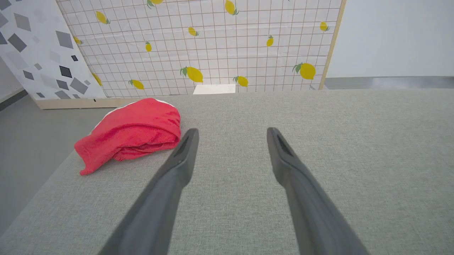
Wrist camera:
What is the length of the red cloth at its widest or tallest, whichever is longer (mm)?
177
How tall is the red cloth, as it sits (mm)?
56
